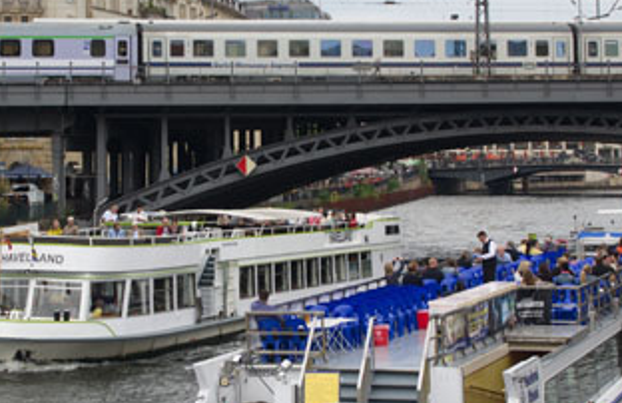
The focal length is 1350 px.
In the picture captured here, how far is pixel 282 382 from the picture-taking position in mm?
21337

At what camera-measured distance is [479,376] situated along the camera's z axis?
2284 centimetres

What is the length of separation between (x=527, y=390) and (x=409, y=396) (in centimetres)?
217

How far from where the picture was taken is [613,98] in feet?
220

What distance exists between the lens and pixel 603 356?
29.2 meters

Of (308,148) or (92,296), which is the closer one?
(92,296)

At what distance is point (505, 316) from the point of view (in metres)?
25.6

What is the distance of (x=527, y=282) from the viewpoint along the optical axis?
27416 millimetres

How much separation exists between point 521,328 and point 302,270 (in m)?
21.9

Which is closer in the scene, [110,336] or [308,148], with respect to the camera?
[110,336]

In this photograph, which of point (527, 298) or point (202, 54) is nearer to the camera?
point (527, 298)

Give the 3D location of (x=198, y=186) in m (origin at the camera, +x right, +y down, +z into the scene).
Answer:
(-5.87, -0.78, 70.33)

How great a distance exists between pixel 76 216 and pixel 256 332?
171 feet

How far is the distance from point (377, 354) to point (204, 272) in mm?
19463

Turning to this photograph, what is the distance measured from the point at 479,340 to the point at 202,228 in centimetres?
2310

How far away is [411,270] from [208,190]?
4103 centimetres

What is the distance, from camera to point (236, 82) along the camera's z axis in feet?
217

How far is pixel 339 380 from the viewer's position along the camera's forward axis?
2085 centimetres

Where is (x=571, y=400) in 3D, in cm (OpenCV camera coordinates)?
(491, 376, 2582)

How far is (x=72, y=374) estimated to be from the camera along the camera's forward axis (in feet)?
116

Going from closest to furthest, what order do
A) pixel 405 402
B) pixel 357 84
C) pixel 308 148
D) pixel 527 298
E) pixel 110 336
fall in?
pixel 405 402 < pixel 527 298 < pixel 110 336 < pixel 357 84 < pixel 308 148

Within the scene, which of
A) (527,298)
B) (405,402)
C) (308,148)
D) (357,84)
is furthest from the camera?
(308,148)

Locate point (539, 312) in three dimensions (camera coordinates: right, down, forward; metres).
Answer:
(4.45, 2.17, 26.67)
